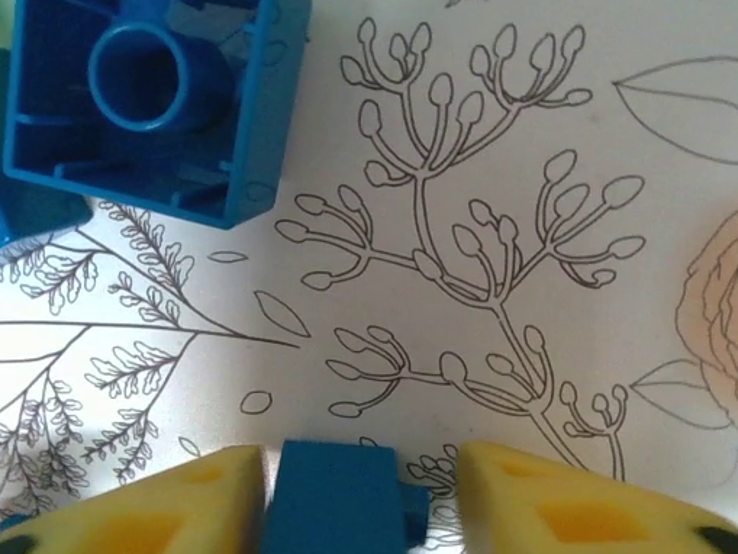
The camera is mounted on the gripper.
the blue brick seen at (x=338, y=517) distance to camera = 3.2 inches.
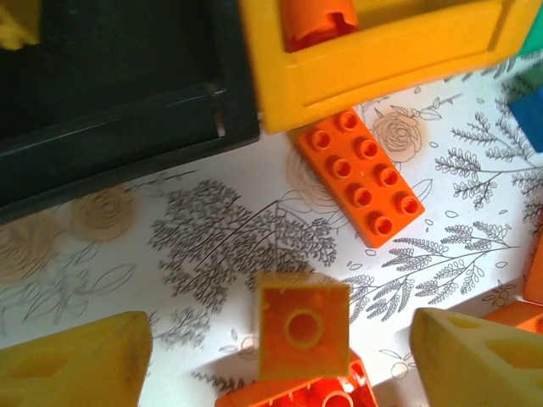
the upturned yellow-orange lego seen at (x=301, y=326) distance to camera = 4.6 inches.
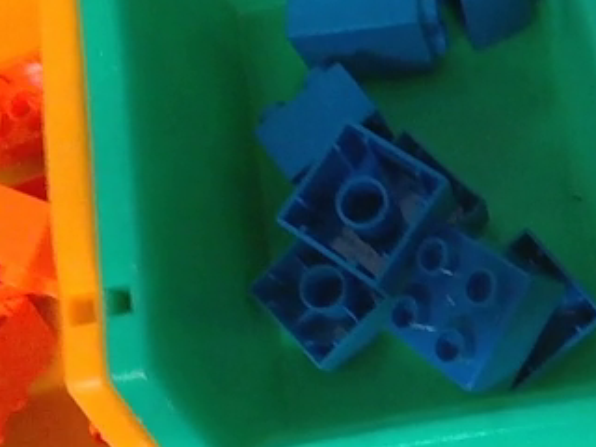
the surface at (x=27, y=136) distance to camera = 10.4 inches.
